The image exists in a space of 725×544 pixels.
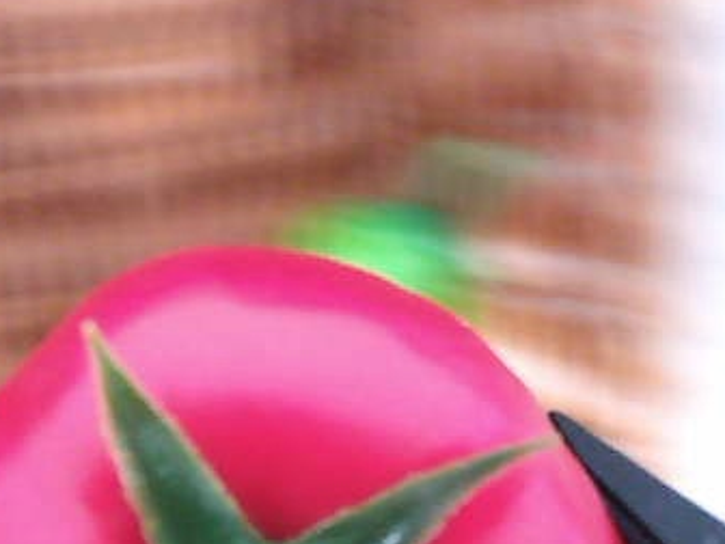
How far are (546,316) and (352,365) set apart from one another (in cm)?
7.8

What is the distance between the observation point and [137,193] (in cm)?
17.9

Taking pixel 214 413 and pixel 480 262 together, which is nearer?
pixel 214 413

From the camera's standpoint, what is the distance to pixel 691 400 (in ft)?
0.706

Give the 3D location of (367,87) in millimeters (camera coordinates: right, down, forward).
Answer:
(1, -33, 176)

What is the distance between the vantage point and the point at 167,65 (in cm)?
17.4

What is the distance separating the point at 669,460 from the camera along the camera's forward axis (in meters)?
0.176

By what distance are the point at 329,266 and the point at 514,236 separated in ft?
0.229

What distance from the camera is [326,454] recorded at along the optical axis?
7.7 centimetres

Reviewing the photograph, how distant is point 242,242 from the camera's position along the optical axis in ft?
0.600

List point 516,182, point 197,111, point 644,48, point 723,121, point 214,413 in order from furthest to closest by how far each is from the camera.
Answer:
point 723,121 > point 197,111 > point 516,182 > point 644,48 > point 214,413

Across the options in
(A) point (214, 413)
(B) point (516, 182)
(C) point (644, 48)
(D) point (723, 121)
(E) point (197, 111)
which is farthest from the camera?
(D) point (723, 121)

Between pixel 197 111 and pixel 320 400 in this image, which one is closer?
pixel 320 400

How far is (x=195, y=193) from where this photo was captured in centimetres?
18.0

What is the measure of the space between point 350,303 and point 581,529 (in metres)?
0.026

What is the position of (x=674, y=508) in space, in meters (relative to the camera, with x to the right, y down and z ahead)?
(0.030, 0.023, 0.101)

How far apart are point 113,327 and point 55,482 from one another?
0.014 meters

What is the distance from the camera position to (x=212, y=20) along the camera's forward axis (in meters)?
0.173

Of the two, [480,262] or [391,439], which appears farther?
[480,262]

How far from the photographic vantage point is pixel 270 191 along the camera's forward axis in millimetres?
181

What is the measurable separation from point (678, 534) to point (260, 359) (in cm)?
4.4

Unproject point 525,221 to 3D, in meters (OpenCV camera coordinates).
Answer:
(0.025, -0.008, 0.153)
